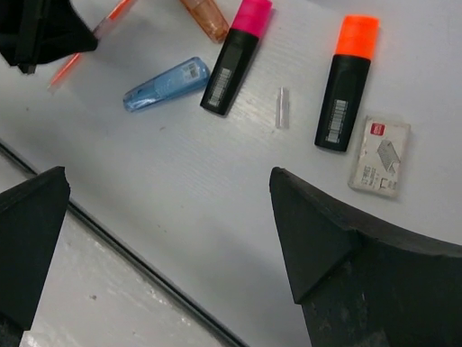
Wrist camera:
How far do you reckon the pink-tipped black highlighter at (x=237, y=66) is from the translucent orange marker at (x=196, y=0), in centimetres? approx. 7.4 centimetres
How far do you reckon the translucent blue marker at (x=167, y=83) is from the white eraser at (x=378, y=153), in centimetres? approx. 17.8 centimetres
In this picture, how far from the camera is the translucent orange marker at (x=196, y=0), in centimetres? approx. 31.8 centimetres
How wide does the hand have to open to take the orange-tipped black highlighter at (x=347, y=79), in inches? approx. 1.0 inches
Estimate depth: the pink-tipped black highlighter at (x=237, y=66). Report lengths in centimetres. approx. 29.7 centimetres
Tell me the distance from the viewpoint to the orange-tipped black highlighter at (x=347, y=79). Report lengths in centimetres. approx. 26.6 centimetres
